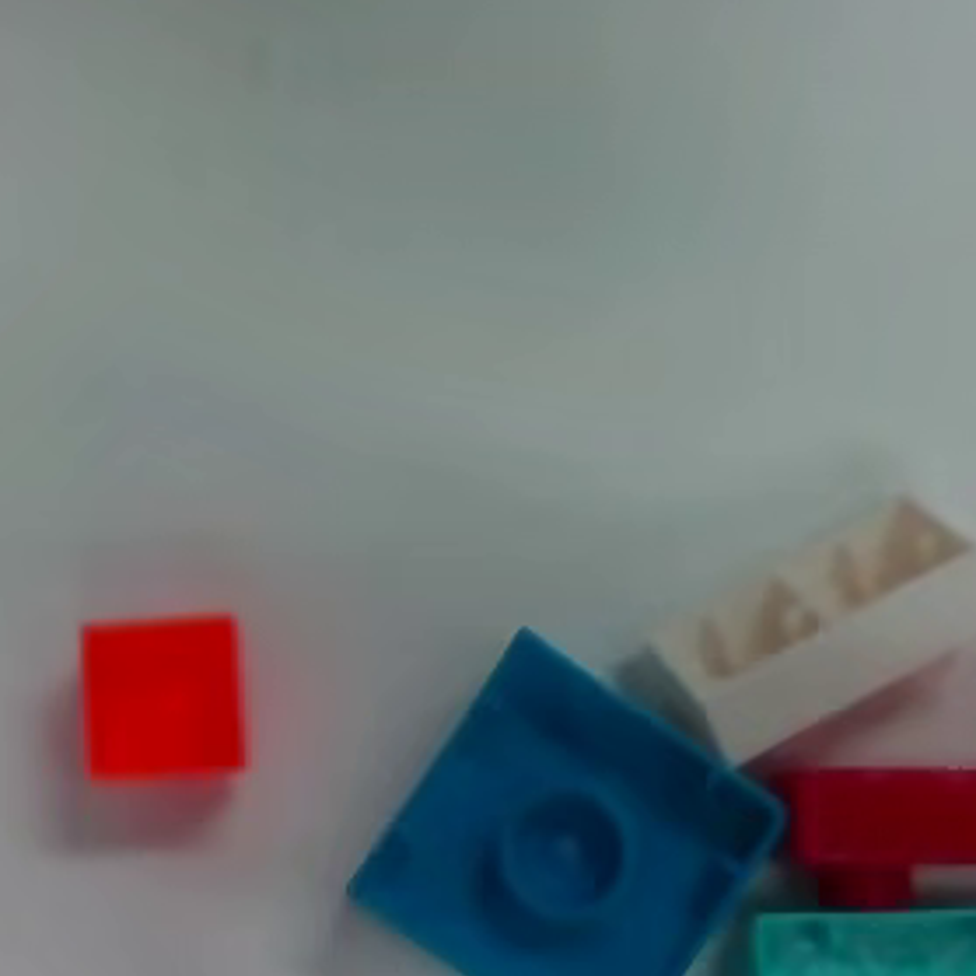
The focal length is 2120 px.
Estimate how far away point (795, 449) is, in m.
0.23
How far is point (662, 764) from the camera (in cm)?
20.9
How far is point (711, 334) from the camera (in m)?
0.23
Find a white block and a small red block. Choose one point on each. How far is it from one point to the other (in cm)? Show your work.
White block: at (865, 606), depth ≈ 20.9 cm
Small red block: at (166, 708), depth ≈ 21.0 cm
Offset in the image plane ≈ 6.9 cm
Depth offset = 21.0 − 20.9 = 0.1 cm
Straight-line distance = √(offset in the image plane² + depth offset²) = √(6.9² + 0.1²) = 6.9 cm
